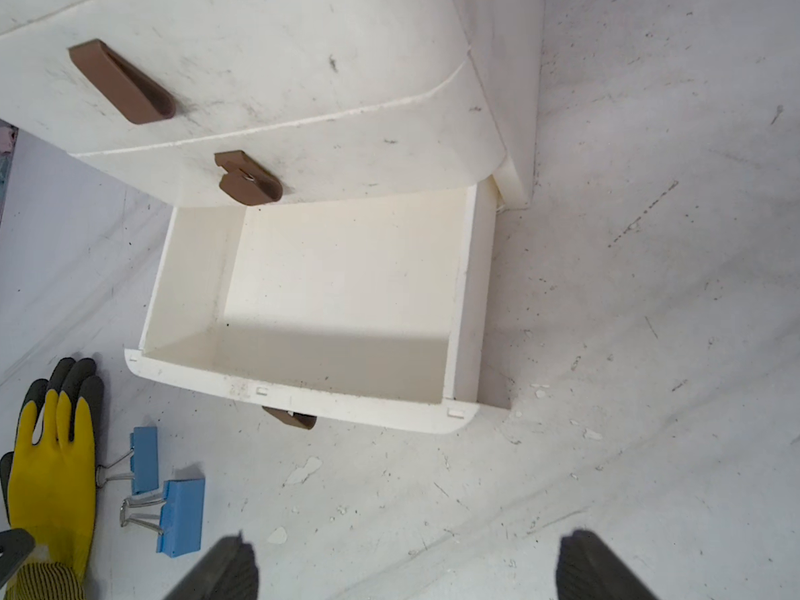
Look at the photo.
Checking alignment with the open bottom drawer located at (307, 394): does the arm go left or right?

Pretty sure it's left.

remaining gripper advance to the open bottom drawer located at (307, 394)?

Looks like 151 mm.

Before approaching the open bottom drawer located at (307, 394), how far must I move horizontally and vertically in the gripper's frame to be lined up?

Move the gripper 56 mm left and 77 mm down.

